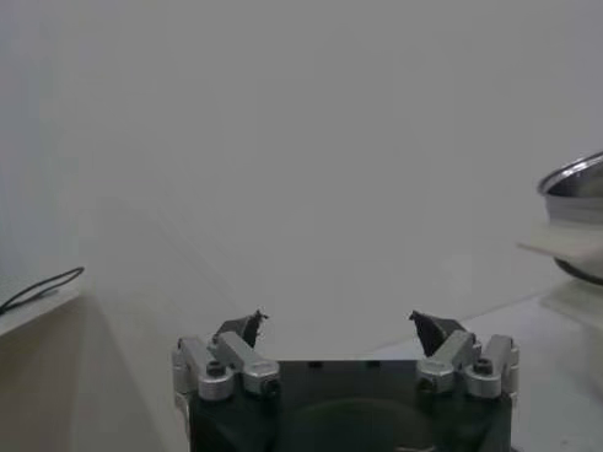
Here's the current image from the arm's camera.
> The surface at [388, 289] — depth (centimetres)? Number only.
67.0
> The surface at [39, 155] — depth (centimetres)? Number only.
66.0
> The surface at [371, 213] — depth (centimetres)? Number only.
65.0
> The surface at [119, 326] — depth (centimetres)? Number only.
70.6
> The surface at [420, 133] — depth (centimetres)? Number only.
62.6
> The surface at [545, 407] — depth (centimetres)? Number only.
39.1
